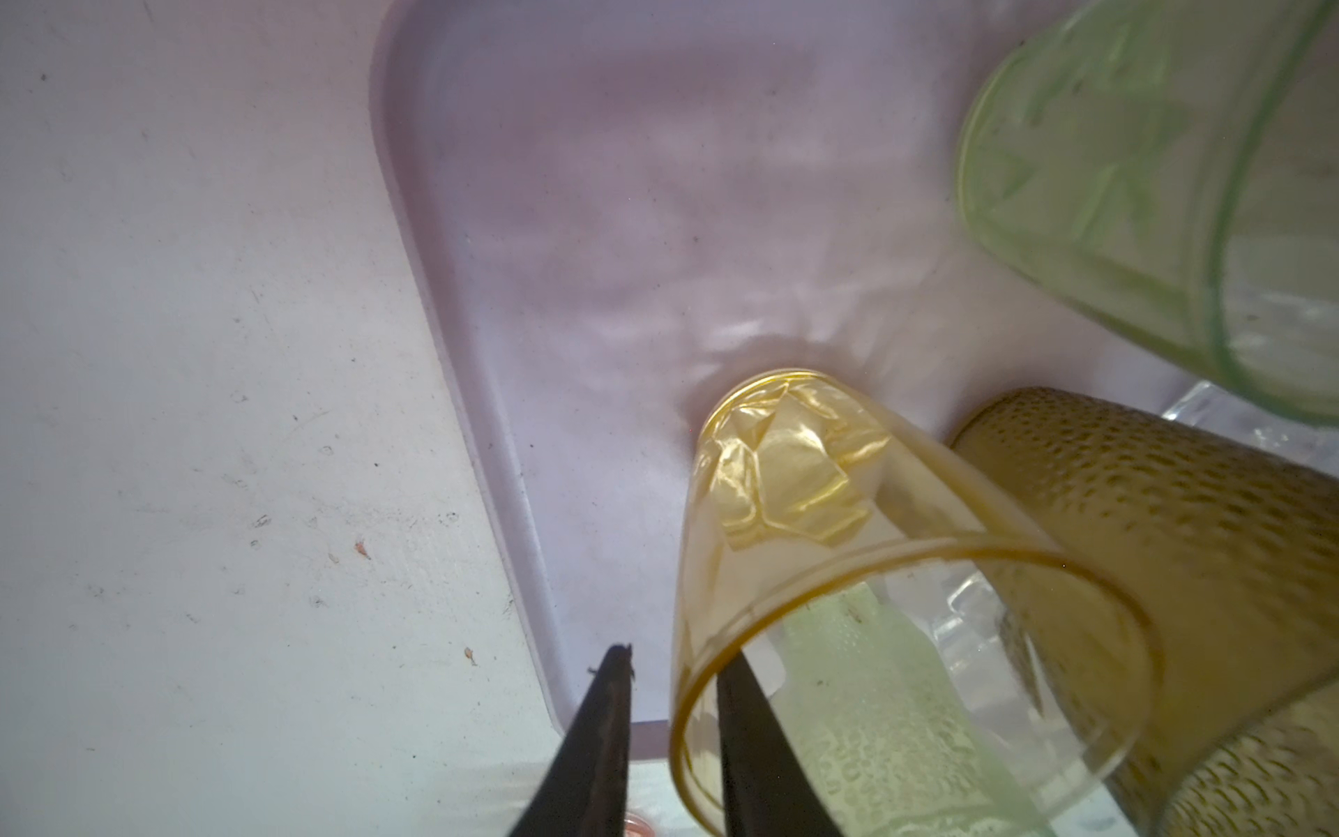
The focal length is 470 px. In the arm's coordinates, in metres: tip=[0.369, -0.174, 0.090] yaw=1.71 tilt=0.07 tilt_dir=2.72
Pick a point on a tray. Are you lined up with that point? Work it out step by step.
Tray: at (671, 178)
Spot straight below the gripper: (671, 677)
Error right in the picture ≈ 0.002 m
Error up in the picture ≈ 0.089 m
Picture right, in the arm's axes = (cos(yaw), sin(yaw)) = (cos(1.71), sin(1.71)) = (-0.139, 0.990)
Picture up, in the arm's axes = (-sin(yaw), cos(yaw)) = (-0.990, -0.139)
Move = error right × picture right + error up × picture up = 0.002 × (-0.139, 0.990) + 0.089 × (-0.990, -0.139) = (-0.088, -0.010) m
New position = tip + move = (0.369, -0.174) + (-0.088, -0.010) = (0.281, -0.184) m
Distance to move = √((-0.088)² + (-0.010)²) = 0.089 m
Lined up (within 0.02 m)? 0.089 ≥ 0.02, so no
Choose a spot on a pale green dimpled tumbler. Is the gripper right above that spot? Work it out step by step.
Pale green dimpled tumbler: at (1151, 149)
Spot straight below the gripper: (671, 677)
Error right in the picture ≈ 0.070 m
Error up in the picture ≈ 0.090 m
Picture right, in the arm's axes = (cos(yaw), sin(yaw)) = (cos(1.71), sin(1.71)) = (-0.139, 0.990)
Picture up, in the arm's axes = (-sin(yaw), cos(yaw)) = (-0.990, -0.139)
Move = error right × picture right + error up × picture up = 0.070 × (-0.139, 0.990) + 0.090 × (-0.990, -0.139) = (-0.099, 0.057) m
New position = tip + move = (0.369, -0.174) + (-0.099, 0.057) = (0.270, -0.117) m
Distance to move = √((-0.099)² + 0.057²) = 0.114 m
Lined up (within 0.02 m)? 0.114 ≥ 0.02, so no
